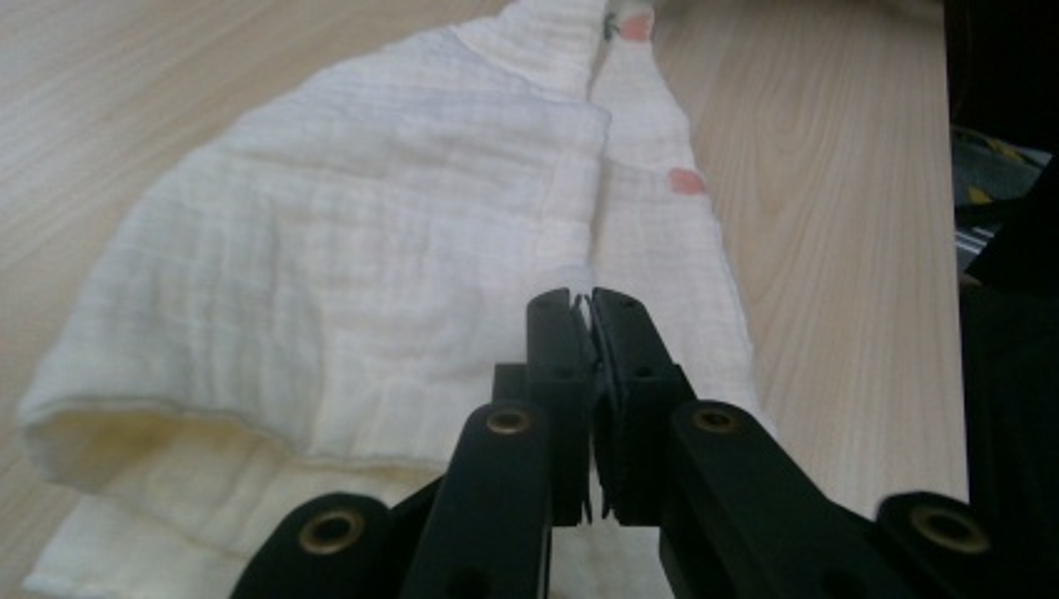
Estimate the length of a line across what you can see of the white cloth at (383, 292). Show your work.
Actual size ~ 19.6 cm
Opposite edges: (21, 417), (704, 183)
Apparent size = sqrt((704 - 21)**2 + (417 - 183)**2) = 722 px
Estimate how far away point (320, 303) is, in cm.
12.8
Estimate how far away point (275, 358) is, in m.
0.120
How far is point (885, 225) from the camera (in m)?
0.208
